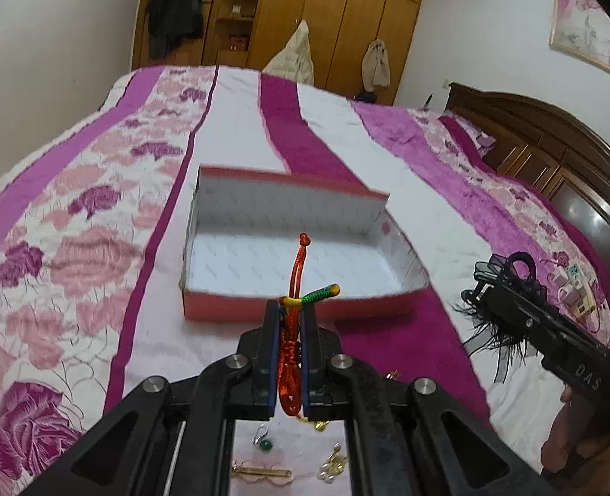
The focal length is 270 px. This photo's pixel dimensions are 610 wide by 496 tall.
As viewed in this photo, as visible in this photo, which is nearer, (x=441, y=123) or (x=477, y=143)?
(x=477, y=143)

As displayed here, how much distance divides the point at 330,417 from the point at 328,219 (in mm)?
342

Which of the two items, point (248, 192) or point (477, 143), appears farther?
point (477, 143)

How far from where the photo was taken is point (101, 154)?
42.2 centimetres

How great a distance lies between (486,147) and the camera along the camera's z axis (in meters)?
1.275

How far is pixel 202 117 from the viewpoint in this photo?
72.6 cm

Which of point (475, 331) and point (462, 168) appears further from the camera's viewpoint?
point (462, 168)

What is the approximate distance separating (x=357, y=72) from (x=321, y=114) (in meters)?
1.762

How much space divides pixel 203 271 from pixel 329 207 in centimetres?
19.6

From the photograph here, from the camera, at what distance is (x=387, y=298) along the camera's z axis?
27.5cm

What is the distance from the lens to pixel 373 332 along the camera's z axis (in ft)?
0.932

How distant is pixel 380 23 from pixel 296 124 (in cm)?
219.3

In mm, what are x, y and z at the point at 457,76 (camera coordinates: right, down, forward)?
(1287, -1391, 1604)

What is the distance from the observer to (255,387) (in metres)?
0.069

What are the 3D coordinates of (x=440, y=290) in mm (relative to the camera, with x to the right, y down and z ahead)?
(205, 65, 366)

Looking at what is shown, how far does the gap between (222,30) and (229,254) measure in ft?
9.670

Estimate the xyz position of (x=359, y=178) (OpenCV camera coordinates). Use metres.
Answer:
(0.131, -0.165, 0.614)

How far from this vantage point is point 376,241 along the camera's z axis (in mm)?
414

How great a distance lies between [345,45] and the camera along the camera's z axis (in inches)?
80.43

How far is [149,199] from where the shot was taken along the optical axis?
0.341m

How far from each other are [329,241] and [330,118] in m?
0.848

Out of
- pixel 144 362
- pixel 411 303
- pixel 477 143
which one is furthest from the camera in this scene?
pixel 477 143

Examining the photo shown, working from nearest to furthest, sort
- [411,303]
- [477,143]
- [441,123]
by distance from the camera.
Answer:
[411,303]
[477,143]
[441,123]
